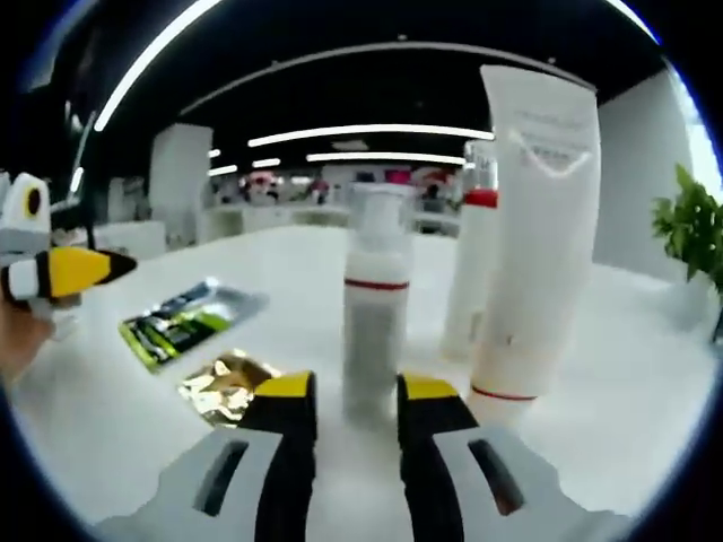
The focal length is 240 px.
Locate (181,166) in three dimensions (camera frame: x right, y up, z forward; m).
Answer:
(-2.904, 1.684, 2.833)

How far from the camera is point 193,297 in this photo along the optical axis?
25.6cm

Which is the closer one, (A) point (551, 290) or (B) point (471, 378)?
(A) point (551, 290)

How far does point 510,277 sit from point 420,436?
7.0cm

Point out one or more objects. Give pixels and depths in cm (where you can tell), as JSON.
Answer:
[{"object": "green-and-blue sheet-mask packet", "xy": [186, 324], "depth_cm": 19.4}, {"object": "white worktop", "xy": [113, 407]}, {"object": "red band", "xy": [376, 286]}, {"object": "red collar", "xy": [480, 199], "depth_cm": 14.4}, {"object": "small gold foil packet", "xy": [226, 382], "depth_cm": 13.7}]

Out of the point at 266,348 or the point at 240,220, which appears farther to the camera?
the point at 240,220

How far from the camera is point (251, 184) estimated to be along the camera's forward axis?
12.951 feet

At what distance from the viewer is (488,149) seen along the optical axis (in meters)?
0.140

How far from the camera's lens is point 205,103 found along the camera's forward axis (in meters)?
2.552

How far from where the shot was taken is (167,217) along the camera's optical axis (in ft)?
9.203

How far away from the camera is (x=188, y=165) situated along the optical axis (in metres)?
2.942

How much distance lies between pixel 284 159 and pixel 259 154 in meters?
0.513

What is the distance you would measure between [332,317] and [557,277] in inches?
8.26

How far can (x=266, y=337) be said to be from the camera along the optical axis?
0.200 m

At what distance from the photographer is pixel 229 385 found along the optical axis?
13.4 cm

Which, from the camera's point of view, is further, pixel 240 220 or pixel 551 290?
pixel 240 220

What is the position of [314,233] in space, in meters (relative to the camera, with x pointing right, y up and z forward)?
(-0.154, 0.125, 0.800)

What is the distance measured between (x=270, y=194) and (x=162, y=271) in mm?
4156
